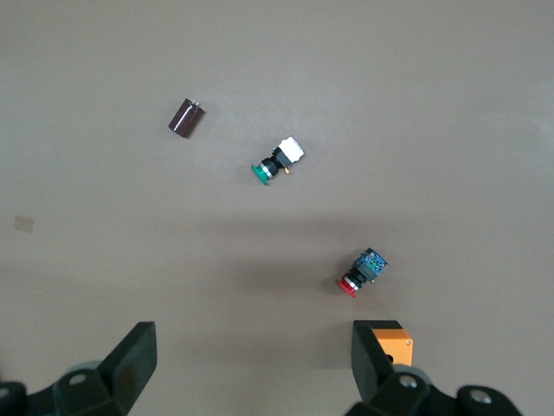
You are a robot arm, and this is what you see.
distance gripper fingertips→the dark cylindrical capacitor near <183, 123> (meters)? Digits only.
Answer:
0.402
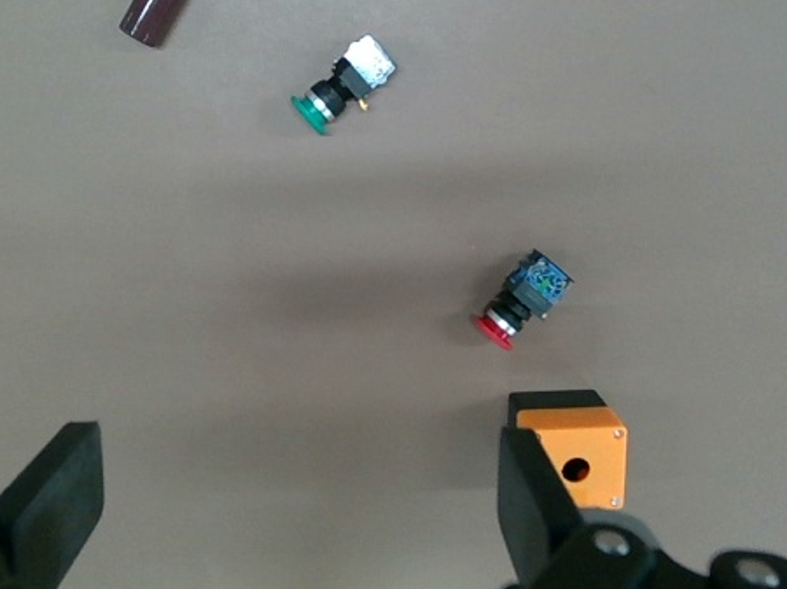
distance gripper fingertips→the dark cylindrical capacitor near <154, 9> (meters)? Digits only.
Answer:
0.405
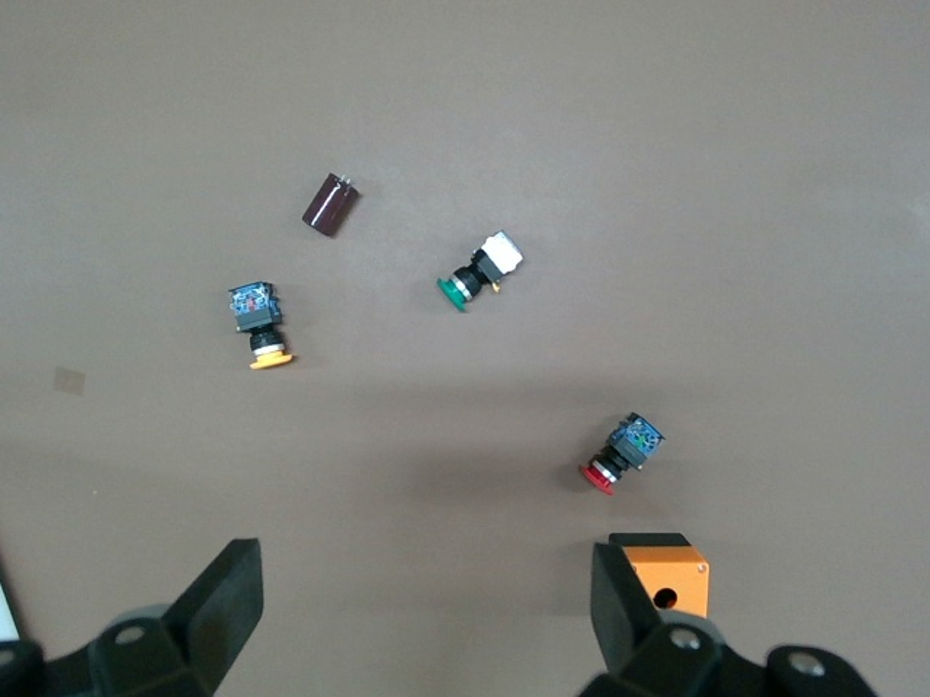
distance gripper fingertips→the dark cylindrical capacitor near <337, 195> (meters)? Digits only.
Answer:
0.416
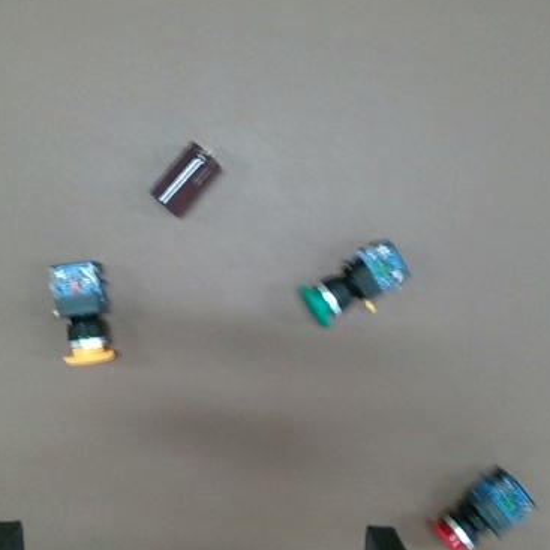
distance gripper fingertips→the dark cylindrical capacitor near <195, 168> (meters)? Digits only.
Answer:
0.323
